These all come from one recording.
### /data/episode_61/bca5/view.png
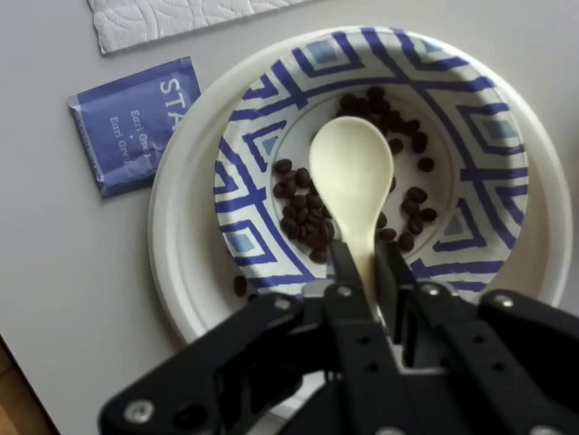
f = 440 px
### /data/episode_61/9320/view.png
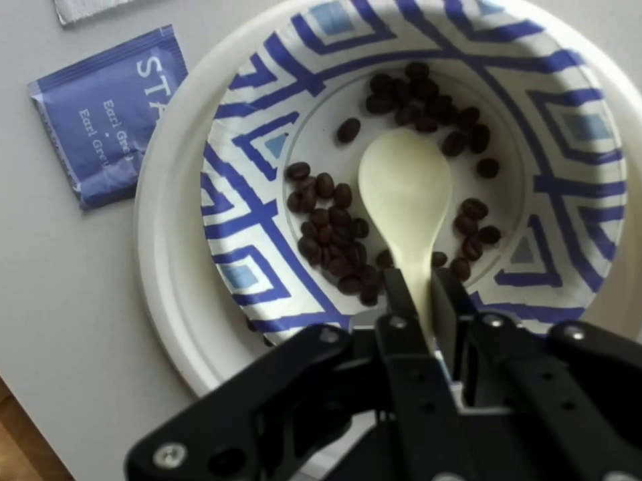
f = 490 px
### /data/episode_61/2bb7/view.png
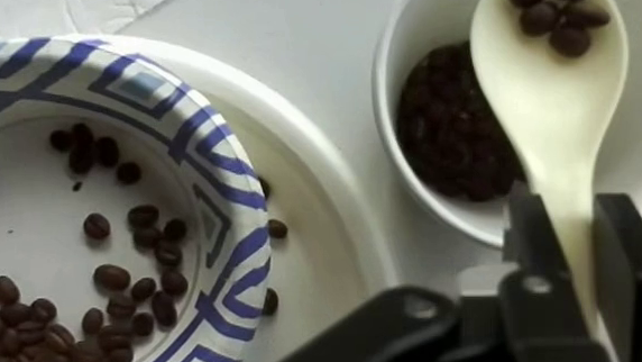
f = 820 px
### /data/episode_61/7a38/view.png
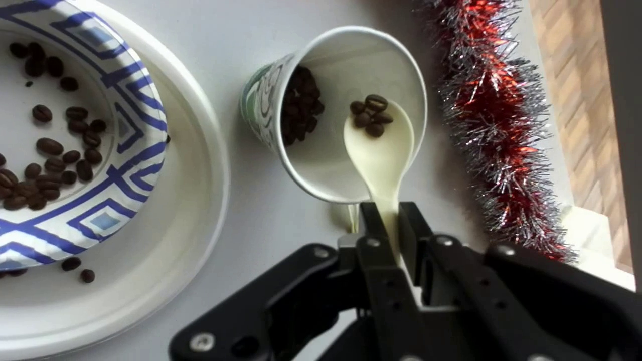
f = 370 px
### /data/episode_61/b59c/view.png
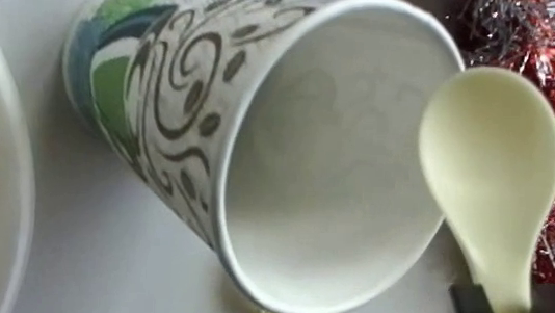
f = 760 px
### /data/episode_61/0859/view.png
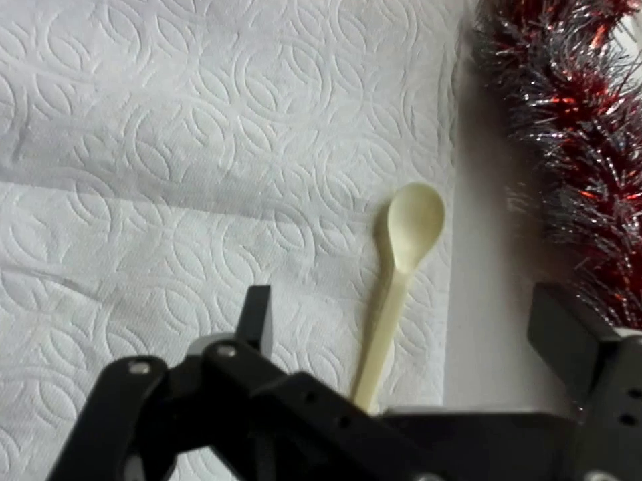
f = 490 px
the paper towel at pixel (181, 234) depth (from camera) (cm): 26.7
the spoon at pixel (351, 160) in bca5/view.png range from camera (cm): 18.9
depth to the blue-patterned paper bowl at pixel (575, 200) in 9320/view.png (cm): 16.6
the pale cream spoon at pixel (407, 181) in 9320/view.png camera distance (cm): 18.9
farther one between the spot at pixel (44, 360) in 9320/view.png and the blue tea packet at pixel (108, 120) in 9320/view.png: spot at pixel (44, 360) in 9320/view.png
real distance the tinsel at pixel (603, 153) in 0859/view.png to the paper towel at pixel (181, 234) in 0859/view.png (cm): 25.8
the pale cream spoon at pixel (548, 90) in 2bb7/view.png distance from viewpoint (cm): 18.0
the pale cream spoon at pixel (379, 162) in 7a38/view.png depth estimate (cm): 18.2
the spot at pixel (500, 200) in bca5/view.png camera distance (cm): 21.0
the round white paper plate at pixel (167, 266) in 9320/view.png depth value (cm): 22.4
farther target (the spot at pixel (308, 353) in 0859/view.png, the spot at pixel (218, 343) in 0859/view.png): spot at pixel (308, 353) in 0859/view.png
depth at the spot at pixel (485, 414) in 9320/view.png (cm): 9.6
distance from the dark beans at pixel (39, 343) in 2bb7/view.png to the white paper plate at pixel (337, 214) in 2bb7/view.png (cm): 11.8
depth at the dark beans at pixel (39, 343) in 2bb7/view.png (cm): 31.8
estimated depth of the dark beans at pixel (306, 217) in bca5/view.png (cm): 24.8
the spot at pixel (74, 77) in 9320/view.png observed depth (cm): 21.9
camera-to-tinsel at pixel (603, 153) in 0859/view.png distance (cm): 30.6
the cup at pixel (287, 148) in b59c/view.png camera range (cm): 27.8
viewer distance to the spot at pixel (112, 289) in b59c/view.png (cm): 31.2
